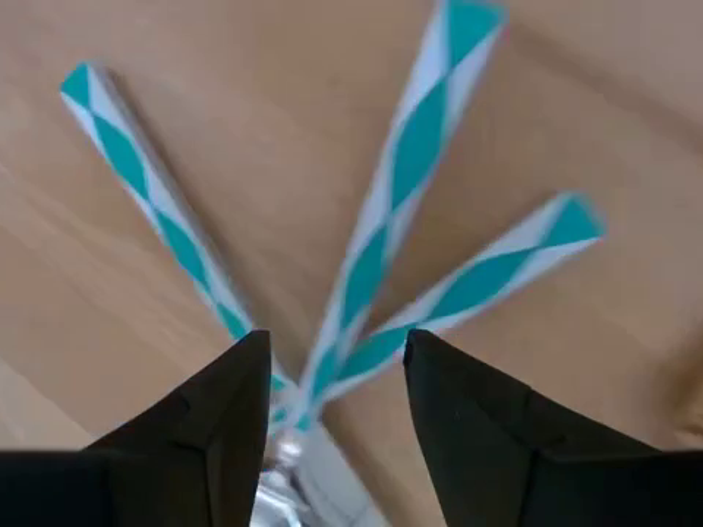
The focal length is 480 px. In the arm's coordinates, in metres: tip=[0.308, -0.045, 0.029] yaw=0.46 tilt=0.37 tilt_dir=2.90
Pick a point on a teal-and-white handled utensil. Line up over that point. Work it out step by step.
Teal-and-white handled utensil: at (95, 103)
Where the gripper would land: (368, 321)
Offset right in the image ≈ -0.085 m
Offset up in the image ≈ 0.067 m
Image right, in the arm's axes = (cos(yaw), sin(yaw)) = (cos(0.46), sin(0.46)) = (0.896, 0.444)
Image up, in the arm's axes = (-sin(yaw), cos(yaw)) = (-0.444, 0.896)
Move = offset right * image right + offset up * image up = -0.085 * (0.896, 0.444) + 0.067 * (-0.444, 0.896) = (-0.106, 0.022) m
Target = tip + move = (0.308, -0.045) + (-0.106, 0.022) = (0.202, -0.023) m
Length of the move = sqrt((-0.106)^2 + 0.022^2) = 0.108 m
Lined up before the move (within 0.02 m)? 0.108 >= 0.02, so no
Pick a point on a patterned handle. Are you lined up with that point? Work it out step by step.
Patterned handle: at (560, 229)
Where the gripper would land: (368, 321)
Offset right in the image ≈ 0.050 m
Offset up in the image ≈ 0.028 m
Image right, in the arm's axes = (cos(yaw), sin(yaw)) = (cos(0.46), sin(0.46)) = (0.896, 0.444)
Image up, in the arm's axes = (-sin(yaw), cos(yaw)) = (-0.444, 0.896)
Move = offset right * image right + offset up * image up = 0.050 * (0.896, 0.444) + 0.028 * (-0.444, 0.896) = (0.032, 0.047) m
Target = tip + move = (0.308, -0.045) + (0.032, 0.047) = (0.340, 0.002) m
Length of the move = sqrt(0.032^2 + 0.047^2) = 0.057 m
Lined up (within 0.02 m)? 0.057 >= 0.02, so no
